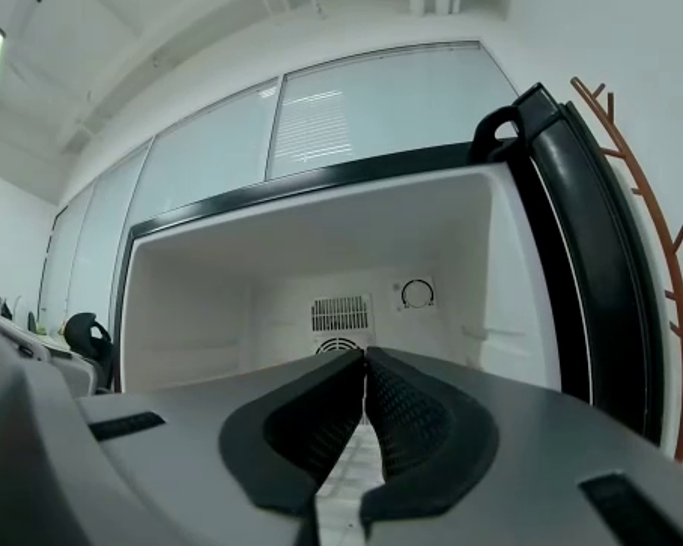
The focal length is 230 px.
How much distance separates the camera from the spot at pixel (506, 244)?
122 millimeters
How much distance separates the camera from the spot at pixel (366, 53)?
814 millimeters
How much distance separates the camera from the spot at pixel (485, 346)?
190 millimeters
How much distance separates the camera from the spot at pixel (473, 343)?
231 millimeters
How much distance separates the camera from the spot at pixel (409, 334)?
324 millimeters
